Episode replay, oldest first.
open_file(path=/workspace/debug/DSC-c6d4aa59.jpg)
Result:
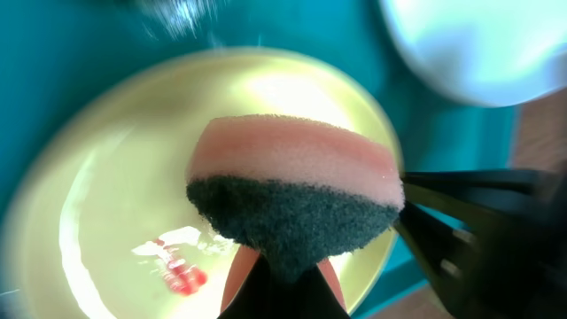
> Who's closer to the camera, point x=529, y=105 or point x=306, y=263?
point x=306, y=263
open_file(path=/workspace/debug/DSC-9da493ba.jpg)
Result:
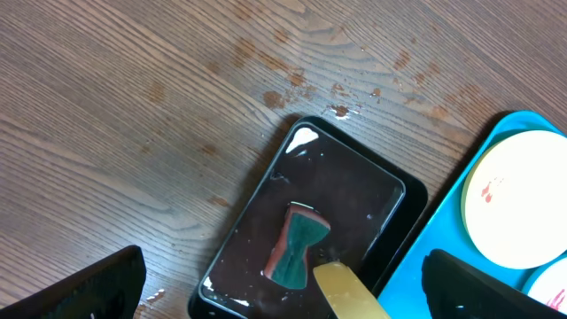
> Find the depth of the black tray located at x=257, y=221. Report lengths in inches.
13.9 in
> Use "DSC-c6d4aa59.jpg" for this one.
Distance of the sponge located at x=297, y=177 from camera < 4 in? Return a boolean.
true
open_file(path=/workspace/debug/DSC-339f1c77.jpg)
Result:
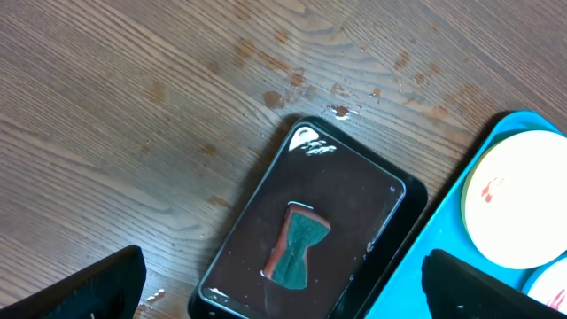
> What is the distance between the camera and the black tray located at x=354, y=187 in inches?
14.3 in
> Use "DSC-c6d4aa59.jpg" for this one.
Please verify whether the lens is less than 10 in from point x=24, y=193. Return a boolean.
true
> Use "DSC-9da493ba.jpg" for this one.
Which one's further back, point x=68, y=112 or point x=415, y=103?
point x=415, y=103
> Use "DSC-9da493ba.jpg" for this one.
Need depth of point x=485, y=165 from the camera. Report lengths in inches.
14.7 in
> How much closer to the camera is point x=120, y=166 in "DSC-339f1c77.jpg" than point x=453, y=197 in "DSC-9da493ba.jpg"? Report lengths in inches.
2.2 in
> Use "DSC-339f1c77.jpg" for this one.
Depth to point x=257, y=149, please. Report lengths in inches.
13.6 in
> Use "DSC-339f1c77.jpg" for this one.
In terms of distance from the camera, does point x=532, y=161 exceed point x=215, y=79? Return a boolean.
true
